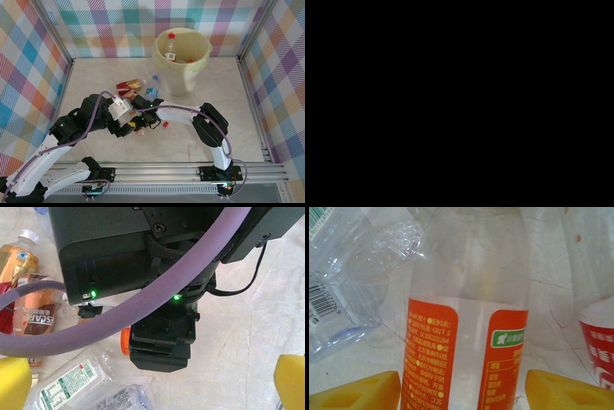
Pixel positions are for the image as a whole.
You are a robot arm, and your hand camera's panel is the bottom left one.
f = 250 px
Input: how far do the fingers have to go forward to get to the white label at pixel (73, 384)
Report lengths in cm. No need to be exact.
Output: About 14 centimeters
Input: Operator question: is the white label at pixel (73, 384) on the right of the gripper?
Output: No
